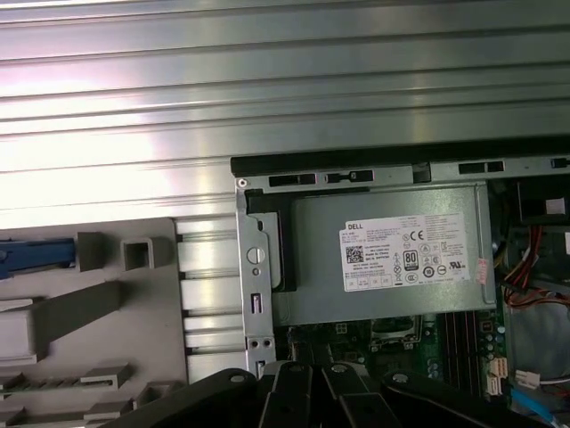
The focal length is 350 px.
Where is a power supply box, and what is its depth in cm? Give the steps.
Pixel: (393, 254)
Edges: (295, 260), (490, 244)
Size in pixels = √((490 - 295)² + (260 - 244)²) = 196 px
Actual size ≈ 12.0 cm
Distance from the camera = focal length · actual size / size in pixels = 350 · 12.0 / 196 = 21.4 cm
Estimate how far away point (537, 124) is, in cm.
37.6
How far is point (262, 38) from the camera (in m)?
0.374
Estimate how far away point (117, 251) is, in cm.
36.3
